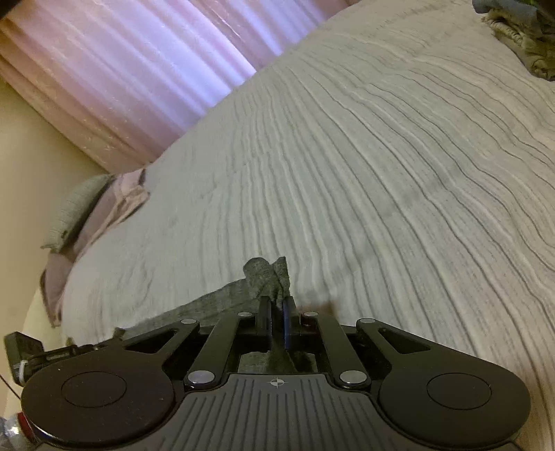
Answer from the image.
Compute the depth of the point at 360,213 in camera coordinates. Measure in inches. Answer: 9.9 inches.
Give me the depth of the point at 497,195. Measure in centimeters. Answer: 16.0 centimeters.
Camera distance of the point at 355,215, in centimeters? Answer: 25.4 centimeters.
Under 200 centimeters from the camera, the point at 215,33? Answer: Yes.
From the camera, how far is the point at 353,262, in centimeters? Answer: 22.8 centimeters.
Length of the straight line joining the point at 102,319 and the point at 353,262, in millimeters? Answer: 572 millimeters.
